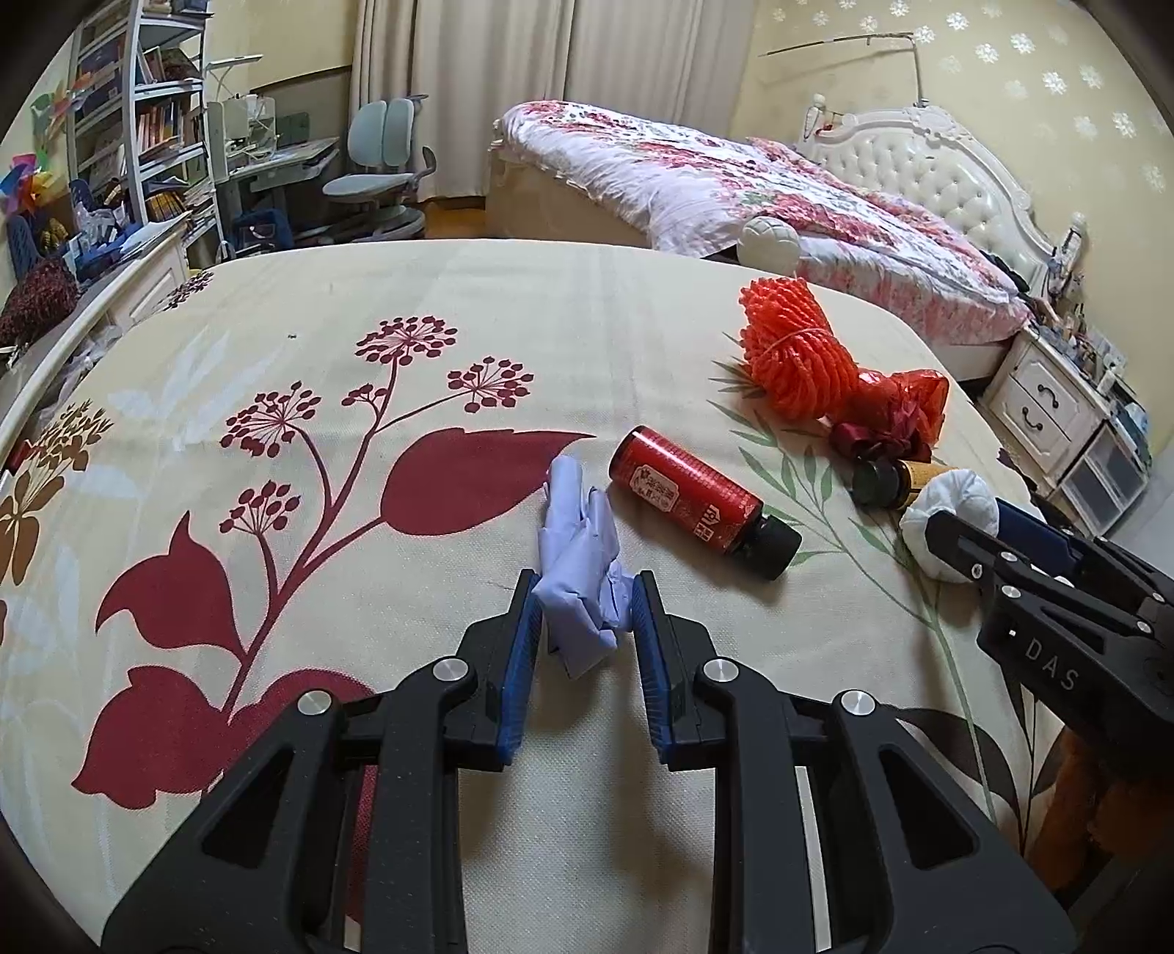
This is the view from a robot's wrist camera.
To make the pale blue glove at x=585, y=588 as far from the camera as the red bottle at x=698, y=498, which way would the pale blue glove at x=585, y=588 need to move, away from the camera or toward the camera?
away from the camera
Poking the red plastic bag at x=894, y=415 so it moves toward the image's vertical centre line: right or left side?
right
